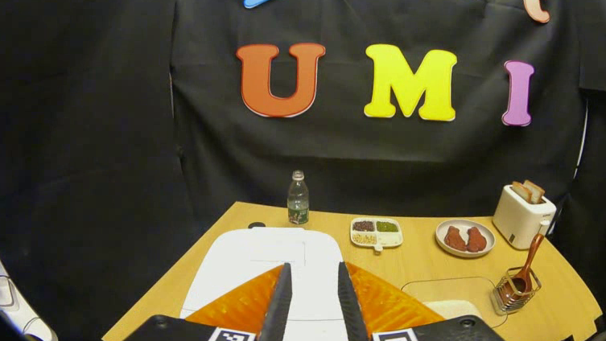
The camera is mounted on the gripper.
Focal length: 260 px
**Next: depth of point (452, 136) minus depth of the wooden table near (424, 263).
A: 25.8 cm
B: 14.8 cm**
A

**Am I right that the wooden spoon near (529, 259) is closer to the camera than point (380, 61), or not?
A: Yes
B: No**
A

**Okay, point (154, 115) versus the toaster near (523, 213): which one's closer to the camera?
A: the toaster near (523, 213)
B: point (154, 115)**
A

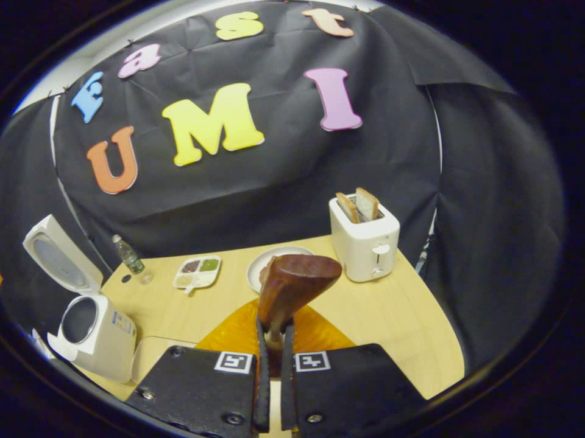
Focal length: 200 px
**Next: depth of point (322, 149) minus depth of point (205, 361).
A: 101.7 cm
B: 38.3 cm
C: 62.4 cm**
C

**Am I right that point (258, 212) is closer to the camera than the wooden spoon near (293, 285), or not?
A: No
B: Yes**
A

**Okay, point (270, 112) versus point (306, 319): which one's closer to the camera?
A: point (306, 319)
B: point (270, 112)**
A

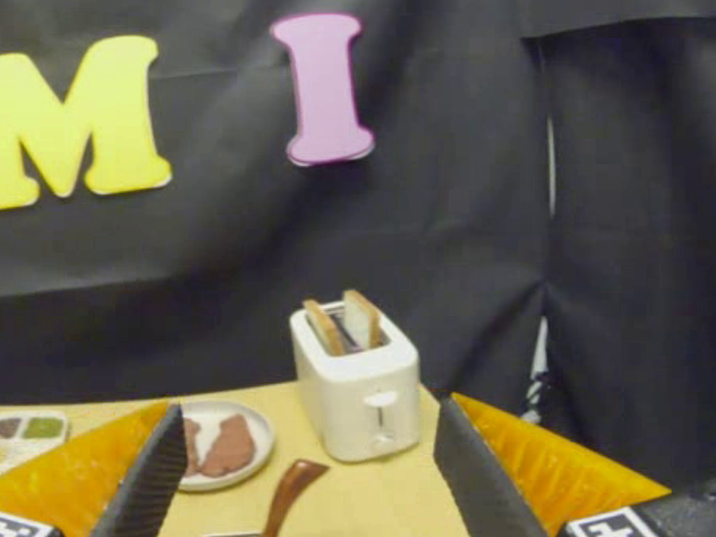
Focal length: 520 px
**Next: depth of point (402, 168) minus depth of the toaster near (356, 383).
A: 79.0 cm
B: 40.8 cm**
B

**Am I right that point (280, 98) is closer to the camera than point (337, 315), or not?
A: Yes
B: No**
B

**Okay, point (286, 491) versus point (125, 30): which one's closer to the camera?
A: point (125, 30)
B: point (286, 491)**
B

